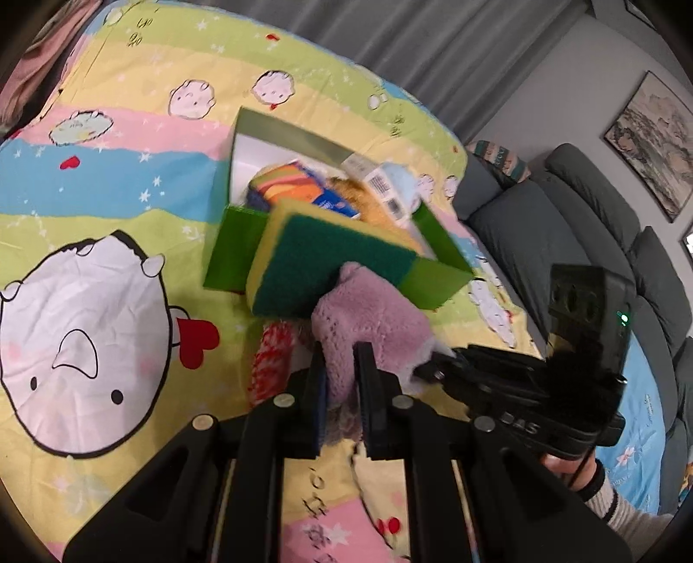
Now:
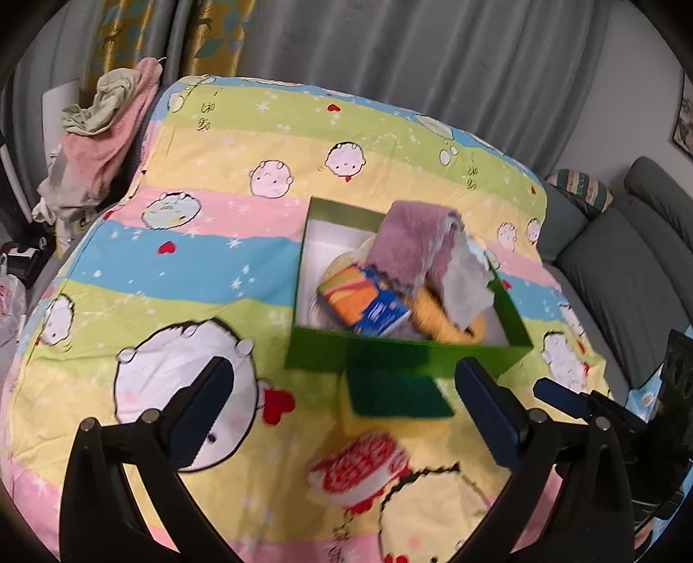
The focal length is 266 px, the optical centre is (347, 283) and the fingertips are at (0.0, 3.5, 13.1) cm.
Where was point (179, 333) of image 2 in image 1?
[73, 254]
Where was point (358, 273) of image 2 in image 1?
[298, 170]
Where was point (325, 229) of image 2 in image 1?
[249, 145]
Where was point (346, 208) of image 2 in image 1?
[276, 124]
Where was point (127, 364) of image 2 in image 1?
[11, 302]
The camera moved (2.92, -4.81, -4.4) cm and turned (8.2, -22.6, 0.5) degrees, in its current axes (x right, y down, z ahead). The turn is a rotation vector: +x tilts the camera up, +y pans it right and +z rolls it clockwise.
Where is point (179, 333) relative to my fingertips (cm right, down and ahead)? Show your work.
In image 1: (73, 254)
Lens distortion: too large to triangulate
Depth by eye ~ 22.4 cm
Right of the camera ~ -16.7 cm
Down from the camera ~ 5.0 cm
Offset = (right, down, depth) - fingertips = (-16.7, 5.0, 22.4) - (0.0, 3.5, 13.1) = (-16.7, 1.5, 9.3) cm
Between the fingers? no
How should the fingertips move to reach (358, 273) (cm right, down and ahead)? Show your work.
In image 1: (298, 170)
Lens distortion: too large to triangulate
Depth by eye ~ 24.8 cm
Right of the camera = (x - centre x) * depth / focal length = (358 - 347) * 24.8 / 266 = 1.0 cm
Down from the camera = (y - centre y) * depth / focal length = (273 - 283) * 24.8 / 266 = -0.9 cm
Offset = (right, down, depth) - fingertips = (1.0, -0.9, 24.8) - (0.0, 3.5, 13.1) = (1.0, -4.4, 11.7) cm
Between the fingers? no
